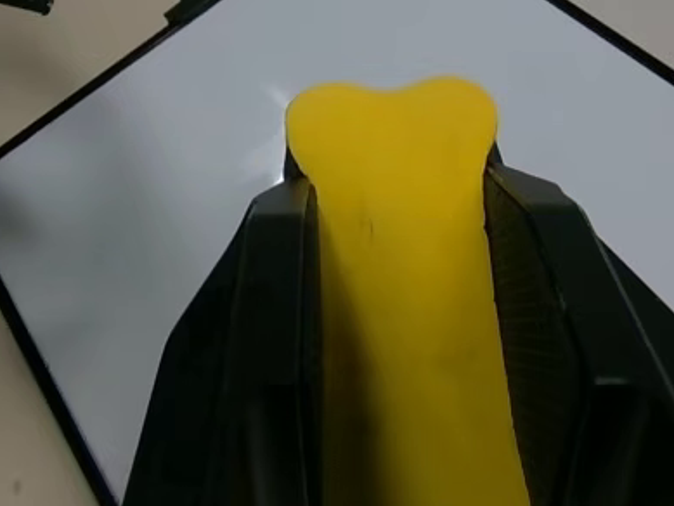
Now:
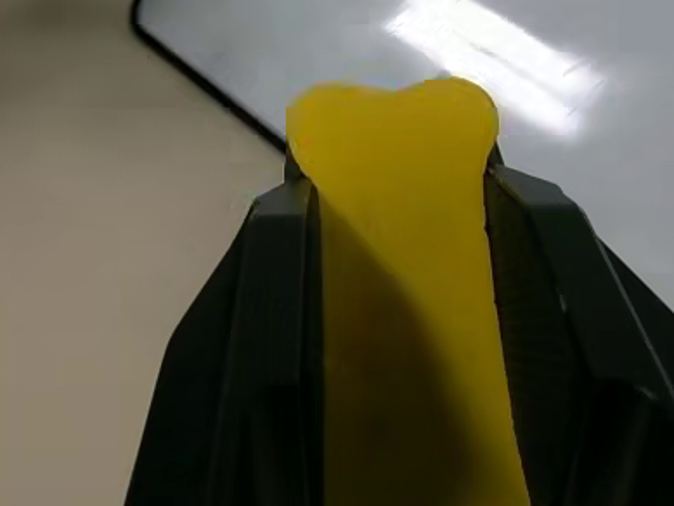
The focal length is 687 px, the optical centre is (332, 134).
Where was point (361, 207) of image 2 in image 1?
moved
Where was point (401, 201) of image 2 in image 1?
moved
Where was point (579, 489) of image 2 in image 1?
on the gripper
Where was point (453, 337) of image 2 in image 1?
moved
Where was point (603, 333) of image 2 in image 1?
on the gripper
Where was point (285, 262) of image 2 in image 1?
on the gripper
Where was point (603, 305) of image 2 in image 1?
on the gripper
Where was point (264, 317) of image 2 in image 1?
on the gripper
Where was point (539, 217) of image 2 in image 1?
on the gripper
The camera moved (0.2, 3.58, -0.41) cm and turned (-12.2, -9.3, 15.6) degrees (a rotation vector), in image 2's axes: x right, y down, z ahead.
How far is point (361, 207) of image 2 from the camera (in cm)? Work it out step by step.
Match in image 1: it moved, so can't triangulate
Estimated depth ≈ 9.7 cm
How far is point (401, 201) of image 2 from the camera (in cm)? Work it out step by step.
Match in image 1: it moved, so can't triangulate
Estimated depth ≈ 9.7 cm
